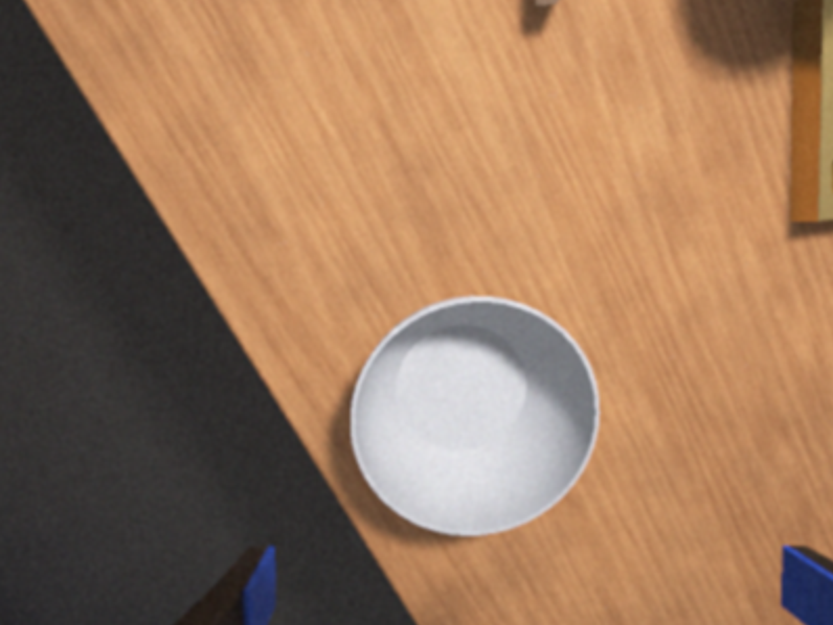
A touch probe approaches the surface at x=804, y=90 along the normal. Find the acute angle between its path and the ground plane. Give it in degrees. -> 0°
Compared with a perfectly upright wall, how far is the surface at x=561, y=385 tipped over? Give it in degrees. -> 26°
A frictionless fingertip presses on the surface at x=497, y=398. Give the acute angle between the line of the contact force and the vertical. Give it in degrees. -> 0°
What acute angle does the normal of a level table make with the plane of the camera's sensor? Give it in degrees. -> 79°
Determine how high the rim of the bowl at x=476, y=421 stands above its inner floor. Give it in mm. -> 50 mm
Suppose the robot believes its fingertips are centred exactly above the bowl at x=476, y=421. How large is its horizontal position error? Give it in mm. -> 28 mm
